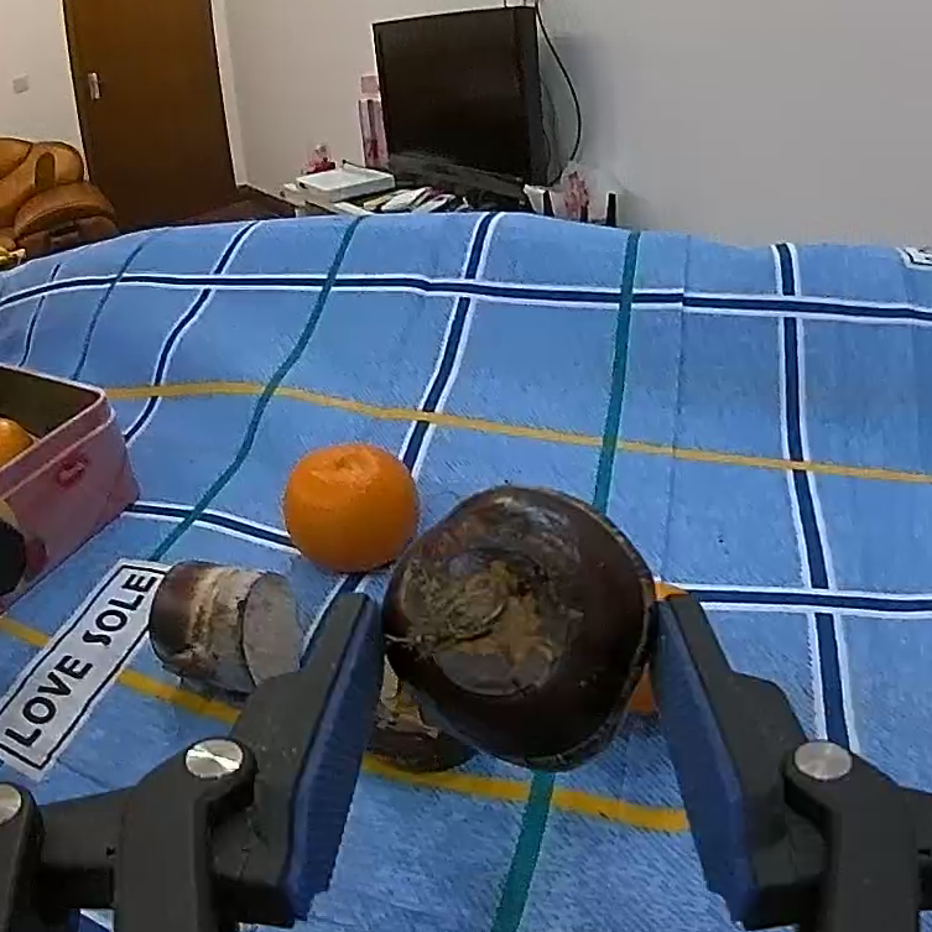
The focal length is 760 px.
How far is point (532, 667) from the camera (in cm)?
10.7
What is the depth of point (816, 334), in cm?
31.0
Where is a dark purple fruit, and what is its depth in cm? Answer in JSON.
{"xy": [519, 642], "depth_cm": 10.8}
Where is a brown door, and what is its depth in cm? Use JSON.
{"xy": [145, 48], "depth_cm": 359.4}
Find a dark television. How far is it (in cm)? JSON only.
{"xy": [461, 100], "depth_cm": 189.9}
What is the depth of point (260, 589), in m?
0.199
